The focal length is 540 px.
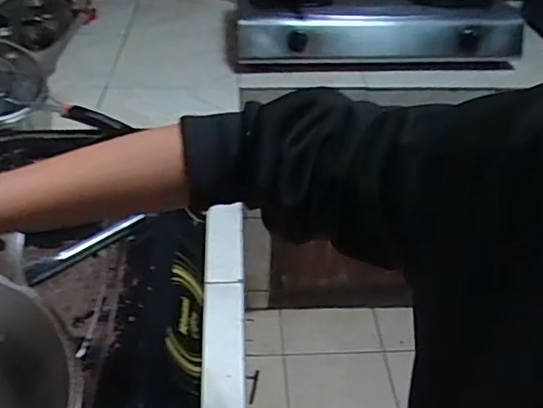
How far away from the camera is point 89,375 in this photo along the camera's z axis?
20.59 inches

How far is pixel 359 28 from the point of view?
129.7 centimetres

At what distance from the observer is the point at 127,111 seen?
3.798ft

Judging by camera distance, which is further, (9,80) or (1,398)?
(9,80)

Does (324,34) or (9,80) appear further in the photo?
(324,34)

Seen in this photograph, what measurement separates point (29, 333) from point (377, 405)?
1.200m

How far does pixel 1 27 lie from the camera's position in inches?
48.80

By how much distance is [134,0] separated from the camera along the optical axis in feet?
5.232

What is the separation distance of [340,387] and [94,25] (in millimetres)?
1178

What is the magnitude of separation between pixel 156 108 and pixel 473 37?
2.558ft

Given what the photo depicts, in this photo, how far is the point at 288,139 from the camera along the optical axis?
13.08 inches

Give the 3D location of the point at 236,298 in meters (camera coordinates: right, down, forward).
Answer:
(-0.049, 0.131, 0.757)

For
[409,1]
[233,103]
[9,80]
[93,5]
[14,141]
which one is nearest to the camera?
[14,141]

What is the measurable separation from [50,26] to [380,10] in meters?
0.786

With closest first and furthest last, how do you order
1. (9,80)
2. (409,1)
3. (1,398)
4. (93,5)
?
(1,398), (9,80), (409,1), (93,5)

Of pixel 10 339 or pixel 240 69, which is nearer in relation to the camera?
pixel 10 339

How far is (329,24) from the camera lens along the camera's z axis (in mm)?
1288

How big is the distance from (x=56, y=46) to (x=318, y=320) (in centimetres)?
104.9

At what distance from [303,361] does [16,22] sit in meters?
1.153

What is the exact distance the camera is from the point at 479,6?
137.6 centimetres

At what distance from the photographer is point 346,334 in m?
1.643

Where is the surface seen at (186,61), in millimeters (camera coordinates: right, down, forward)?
(-207, -348, 1321)

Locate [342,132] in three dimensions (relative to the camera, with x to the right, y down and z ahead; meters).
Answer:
(0.042, -0.043, 0.321)
